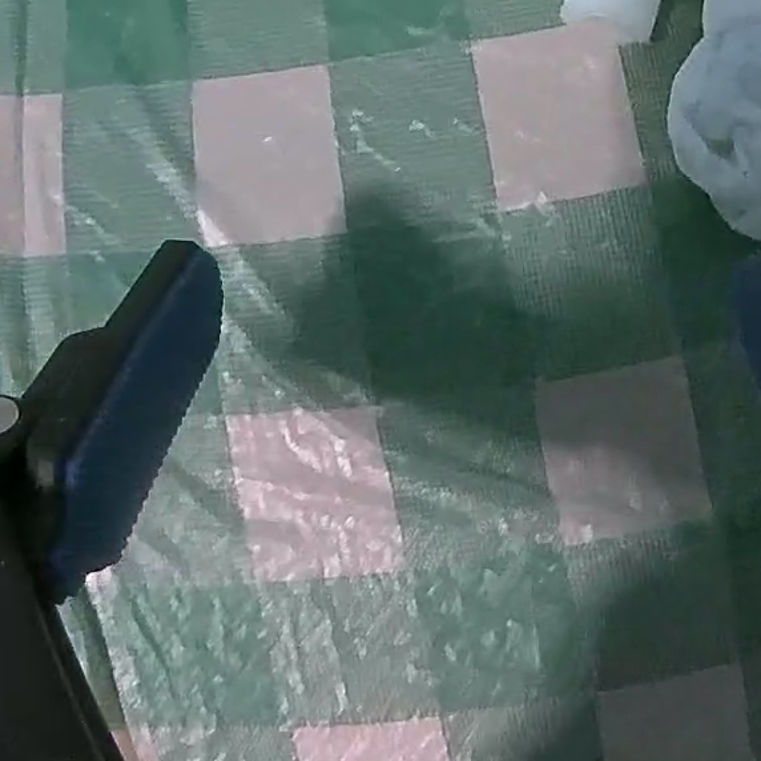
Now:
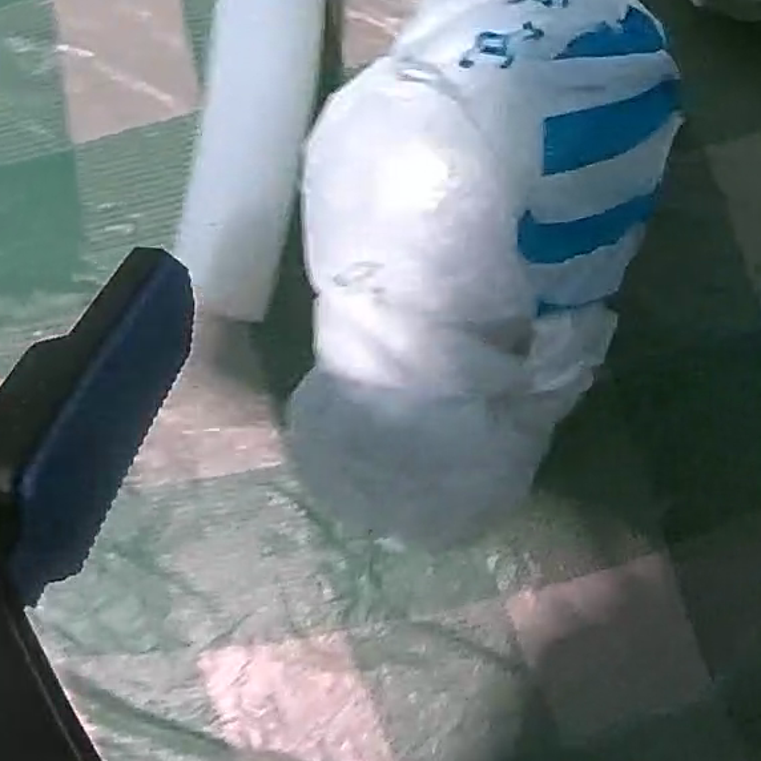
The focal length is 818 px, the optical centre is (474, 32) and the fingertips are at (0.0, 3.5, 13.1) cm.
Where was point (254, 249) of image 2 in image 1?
out of view
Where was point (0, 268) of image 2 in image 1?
[360, 1]
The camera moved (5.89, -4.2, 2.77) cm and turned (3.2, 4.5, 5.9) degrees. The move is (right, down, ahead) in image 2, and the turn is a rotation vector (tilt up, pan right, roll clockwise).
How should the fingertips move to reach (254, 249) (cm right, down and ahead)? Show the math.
Match in image 1: out of view, so can't triangulate
Depth ~ 13.4 cm
Right of the camera ~ -3.8 cm
Down from the camera ~ 3.7 cm
From the fingertips = (right, down, depth) - fingertips = (-3.8, 3.7, 13.4) - (0.0, 3.5, 13.1) = (-3.8, 0.2, 0.3) cm
Would the fingertips close on that exact spot? maybe
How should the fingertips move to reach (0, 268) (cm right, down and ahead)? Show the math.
Match in image 1: (360, 1)
Lens distortion: too large to triangulate
Depth ~ 14.2 cm
Right of the camera ~ -9.7 cm
Down from the camera ~ 4.8 cm
From the fingertips = (right, down, depth) - fingertips = (-9.7, 4.8, 14.2) - (0.0, 3.5, 13.1) = (-9.7, 1.3, 1.1) cm
Would the fingertips close on that exact spot? no
